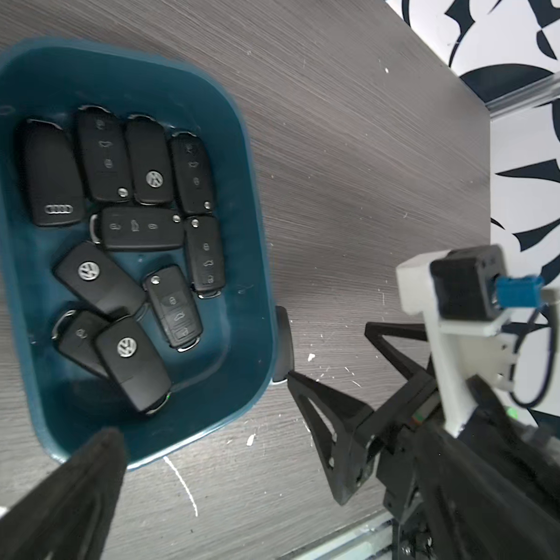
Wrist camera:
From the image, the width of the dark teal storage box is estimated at 17 centimeters.
